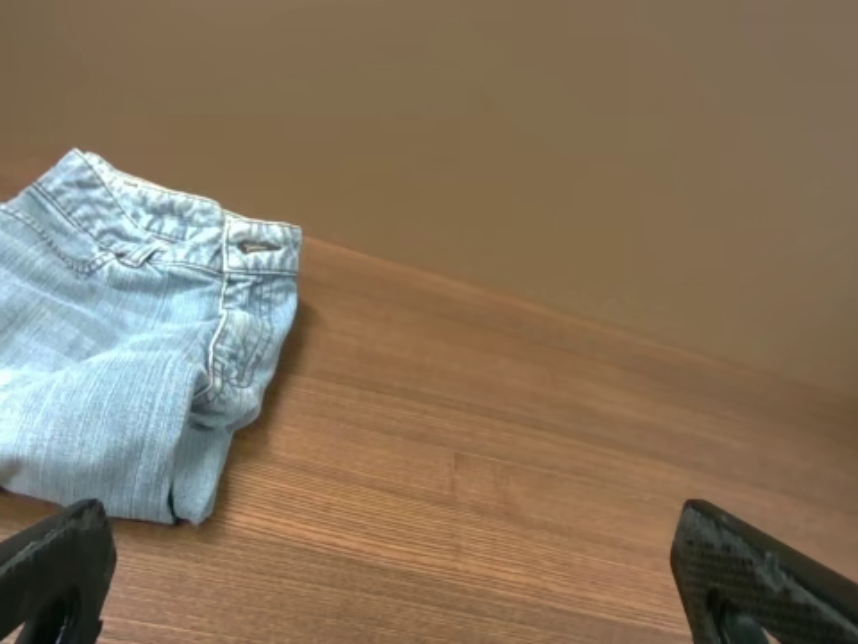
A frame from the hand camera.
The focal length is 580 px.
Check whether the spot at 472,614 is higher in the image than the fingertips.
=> No.
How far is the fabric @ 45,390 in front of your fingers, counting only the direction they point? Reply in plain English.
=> The axial distance from the jaws to the fabric @ 45,390 is 147 millimeters.
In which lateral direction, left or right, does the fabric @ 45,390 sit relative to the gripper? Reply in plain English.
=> In the photo, the fabric @ 45,390 is found to the left of the gripper.
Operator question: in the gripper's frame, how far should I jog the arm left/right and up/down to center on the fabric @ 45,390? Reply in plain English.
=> In the end effector's frame, pointing the fingers straight at the fabric @ 45,390 calls for a shift of 157 millimeters left and 68 millimeters down.
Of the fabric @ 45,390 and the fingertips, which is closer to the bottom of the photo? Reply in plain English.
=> The fingertips are closer to the bottom edge than the fabric @ 45,390.
